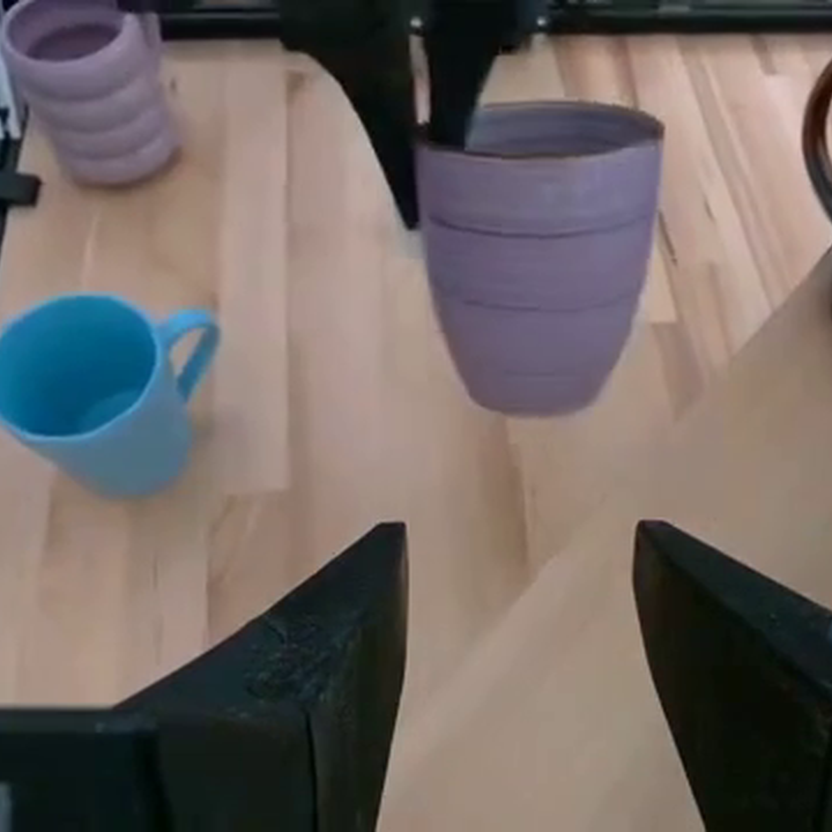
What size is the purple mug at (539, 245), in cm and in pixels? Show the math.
Real size ~ 11.3 cm
Endpoints: (539, 102), (539, 414)
Size in the image = 414 - 102 = 312 px
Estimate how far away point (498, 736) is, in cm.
26.3
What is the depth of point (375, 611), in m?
0.078
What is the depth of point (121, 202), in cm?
54.5
